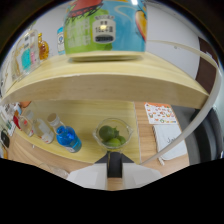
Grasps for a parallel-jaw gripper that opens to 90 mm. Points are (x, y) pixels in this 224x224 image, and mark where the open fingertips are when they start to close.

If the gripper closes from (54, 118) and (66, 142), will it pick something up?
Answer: Yes

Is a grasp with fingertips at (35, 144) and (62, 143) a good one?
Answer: No

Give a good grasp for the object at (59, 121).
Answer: [[47, 142], [76, 118]]

